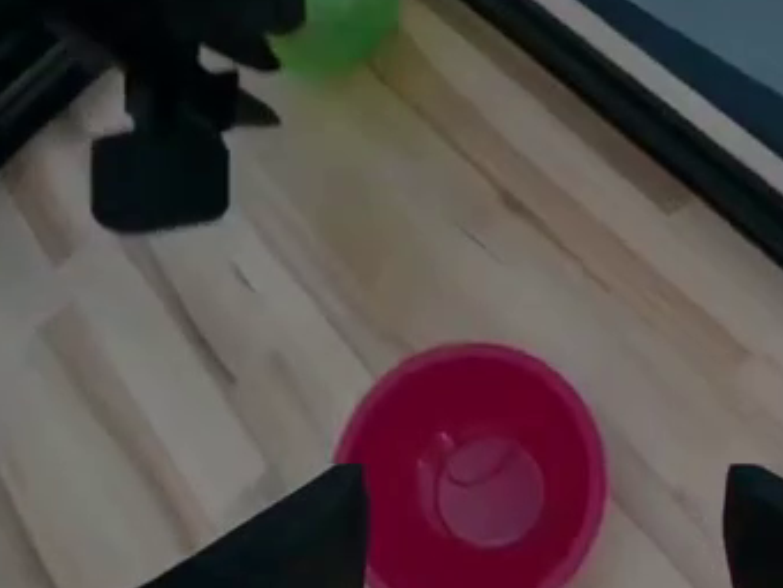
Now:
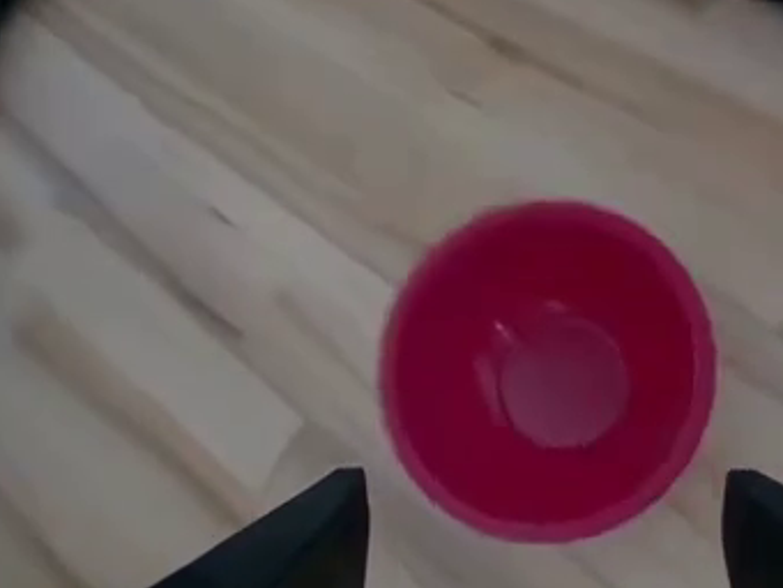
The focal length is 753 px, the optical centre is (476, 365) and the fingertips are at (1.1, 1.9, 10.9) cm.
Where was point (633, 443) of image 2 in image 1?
[531, 557]
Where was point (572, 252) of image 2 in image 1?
[517, 393]
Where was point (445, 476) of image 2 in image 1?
[375, 552]
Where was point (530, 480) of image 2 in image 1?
[442, 569]
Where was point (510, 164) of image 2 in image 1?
[494, 300]
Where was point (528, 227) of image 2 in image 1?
[486, 365]
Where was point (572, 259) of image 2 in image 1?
[517, 398]
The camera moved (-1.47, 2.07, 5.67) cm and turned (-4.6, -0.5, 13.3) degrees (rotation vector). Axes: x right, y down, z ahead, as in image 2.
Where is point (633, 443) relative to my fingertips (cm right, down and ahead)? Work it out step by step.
Match in image 1: (531, 557)
Lens distortion: small
Corrected for the turn = (531, 557) rotated by (4.6, 0.5, -13.3) degrees = (572, 476)
Parallax in x = 572 - 633 = -61 px
Pixels from centre = 572 - 476 = 96 px
Depth = (focal length · move right - pixels from centre · move ahead) / parallax = (753 · (-1.47) - 96 · 5.67) / (-61) = (-1106.91 - 544.32) / (-61) = -1651.23 / (-61) = 27.1 cm
Right of the camera = (x - centre x) · depth / focal length = (633 - 476) · 27.1 / 753 = 5.7 cm
Down from the camera = (y - centre y) · depth / focal length = (443 - 365) · 27.1 / 753 = 2.8 cm
Offset = (right, down, depth) - fingertips = (5.7, 2.8, 27.1) - (1.1, 1.9, 10.9) = (4.6, 0.9, 16.2) cm
If I closed now, would that point be between the fingertips? no
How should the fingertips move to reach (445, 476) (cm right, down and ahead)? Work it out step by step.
Match in image 1: (375, 552)
Lens distortion: small
Corrected for the turn = (375, 552) rotated by (4.6, 0.5, -13.3) degrees = (421, 506)
Parallax in y = 506 - 476 = 30 px
Pixels from centre = 506 - 365 = 141 px
Depth = (focal length · move down - pixels from centre · move ahead) / parallax = (753 · 2.07 - 141 · 5.67) / 30 = (1558.71 - 799.47) / 30 = 759.24 / 30 = 25.3 cm
Right of the camera = (x - centre x) · depth / focal length = (445 - 476) · 25.3 / 753 = -1.0 cm
Down from the camera = (y - centre y) · depth / focal length = (476 - 365) · 25.3 / 753 = 3.7 cm
Offset = (right, down, depth) - fingertips = (-1.0, 3.7, 25.3) - (1.1, 1.9, 10.9) = (-2.1, 1.8, 14.4) cm
If I closed now, would that point be between the fingertips? no
